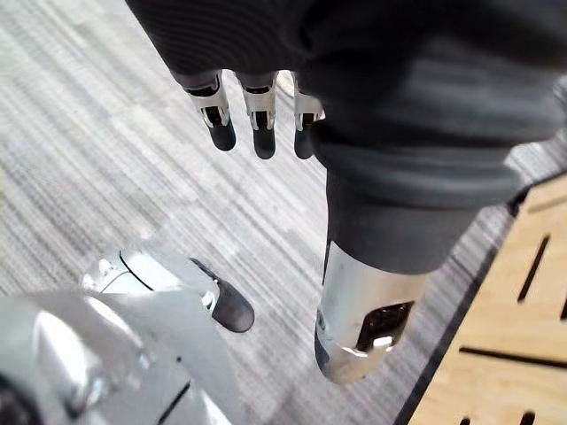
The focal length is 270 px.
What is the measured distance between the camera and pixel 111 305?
0.470 feet

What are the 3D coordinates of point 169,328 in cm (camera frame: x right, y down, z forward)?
(-8.5, 7.5, 18.7)

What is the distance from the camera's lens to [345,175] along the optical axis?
6.1 cm

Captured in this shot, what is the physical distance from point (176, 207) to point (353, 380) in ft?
1.693

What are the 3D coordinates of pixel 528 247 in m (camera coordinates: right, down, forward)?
(0.507, 0.058, 0.571)

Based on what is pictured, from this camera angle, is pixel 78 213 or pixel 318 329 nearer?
pixel 318 329

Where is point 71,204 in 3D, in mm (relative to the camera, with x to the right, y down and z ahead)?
(-407, -30, 492)

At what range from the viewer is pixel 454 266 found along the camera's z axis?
0.650 meters

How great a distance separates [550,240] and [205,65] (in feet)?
2.328

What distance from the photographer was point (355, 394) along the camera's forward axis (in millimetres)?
505

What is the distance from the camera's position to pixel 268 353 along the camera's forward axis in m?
0.496

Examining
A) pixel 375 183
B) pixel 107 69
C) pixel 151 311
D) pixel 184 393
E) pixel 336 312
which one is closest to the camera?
pixel 375 183

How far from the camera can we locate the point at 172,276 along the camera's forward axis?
26.3cm

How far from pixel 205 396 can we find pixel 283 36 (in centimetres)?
19.1

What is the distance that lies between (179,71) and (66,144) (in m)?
0.595

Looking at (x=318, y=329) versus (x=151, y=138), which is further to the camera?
(x=151, y=138)

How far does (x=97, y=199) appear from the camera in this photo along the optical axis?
50.6 centimetres

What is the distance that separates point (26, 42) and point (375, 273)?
0.880 meters

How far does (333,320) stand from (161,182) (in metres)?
0.552

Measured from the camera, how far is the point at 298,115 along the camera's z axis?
16.2 cm

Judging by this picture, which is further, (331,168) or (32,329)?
(32,329)

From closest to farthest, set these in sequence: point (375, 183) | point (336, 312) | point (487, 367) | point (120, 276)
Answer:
point (375, 183), point (336, 312), point (120, 276), point (487, 367)

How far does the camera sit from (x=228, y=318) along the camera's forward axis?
1.612 feet
